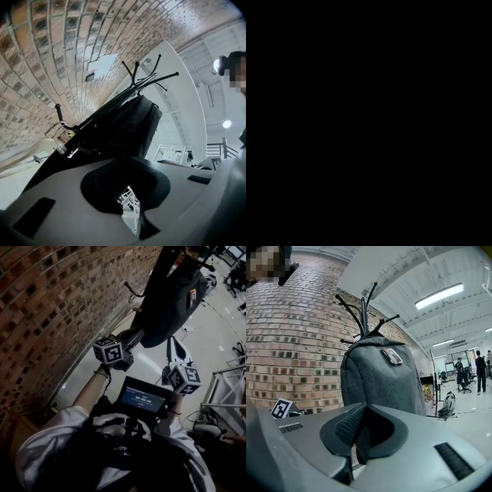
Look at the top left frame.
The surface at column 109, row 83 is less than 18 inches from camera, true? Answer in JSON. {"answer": false}
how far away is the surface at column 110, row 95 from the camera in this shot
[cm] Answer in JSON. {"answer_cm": 227}
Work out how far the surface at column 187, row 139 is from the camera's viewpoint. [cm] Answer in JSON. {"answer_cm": 197}
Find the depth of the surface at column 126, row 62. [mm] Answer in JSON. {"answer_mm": 795}
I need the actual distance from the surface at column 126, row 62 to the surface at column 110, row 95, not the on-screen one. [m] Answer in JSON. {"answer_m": 1.55}
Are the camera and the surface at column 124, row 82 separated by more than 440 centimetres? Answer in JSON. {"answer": false}
